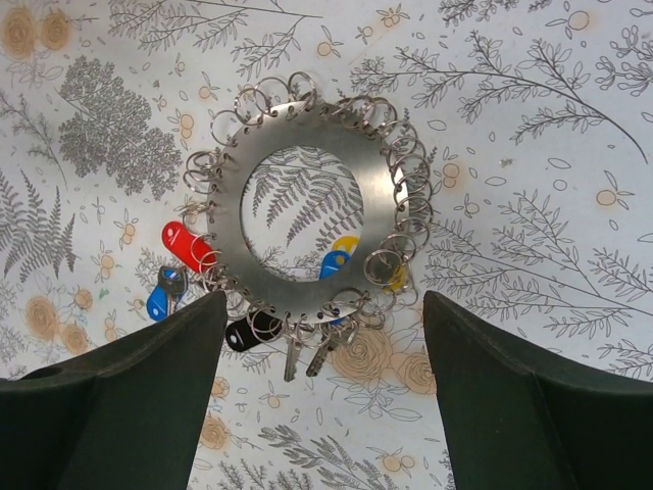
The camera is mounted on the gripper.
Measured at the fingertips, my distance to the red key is one hundred seventy-two millimetres.
